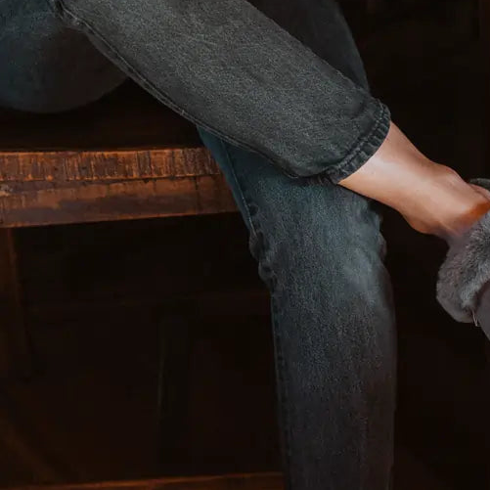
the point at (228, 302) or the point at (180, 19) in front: the point at (180, 19)
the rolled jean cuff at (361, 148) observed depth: 5.9 ft
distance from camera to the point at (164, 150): 6.2 ft
